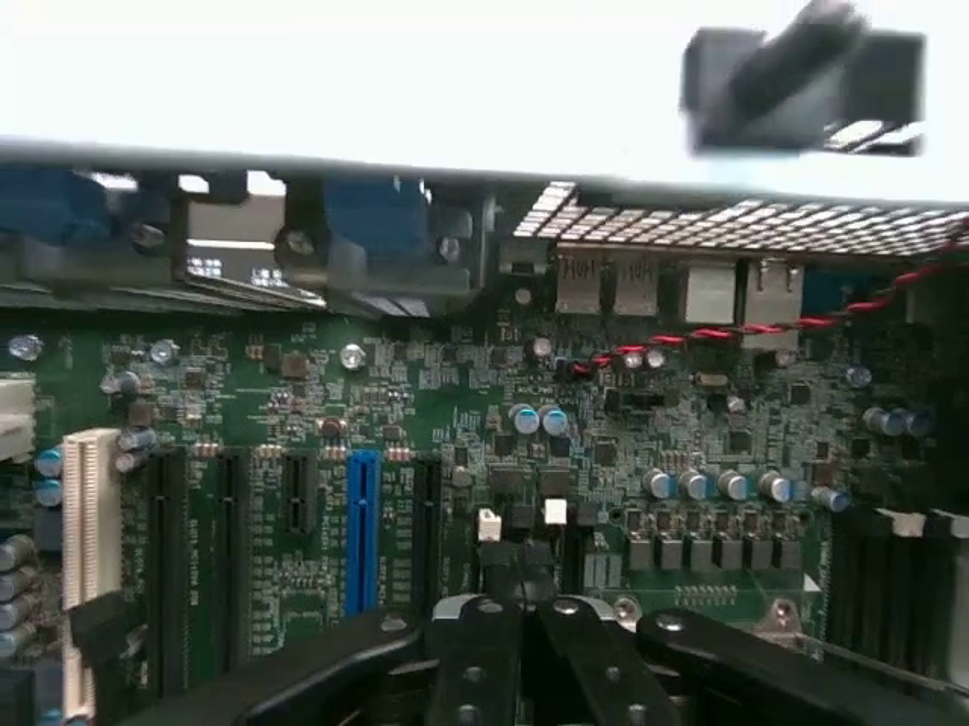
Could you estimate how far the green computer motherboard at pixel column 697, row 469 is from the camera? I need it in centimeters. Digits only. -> 20.0
